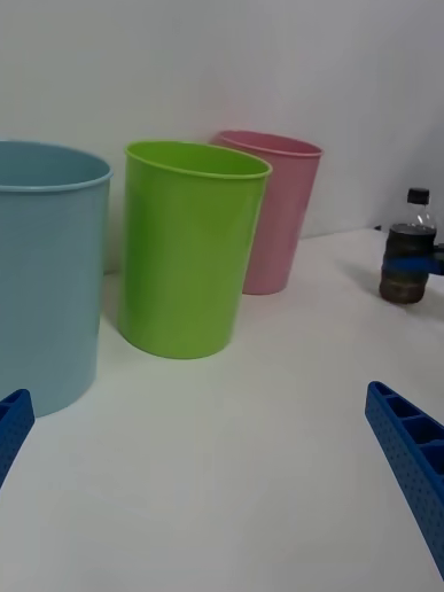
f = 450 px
Distance, the spot at (x=261, y=172) to the spot at (x=426, y=314) (cm)?

Roughly 37.1 cm.

Locate the bottle and estimate the distance from the camera (cm). Don't guess: give "NOT_FOUND" if it isn't shown.

(x=411, y=242), 66.6 cm

At which pixel can you see the light blue bin, and how far away, in cm? Don't guess: give "NOT_FOUND" if it isn't shown.

(x=16, y=271), 31.4 cm

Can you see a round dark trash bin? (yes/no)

No.

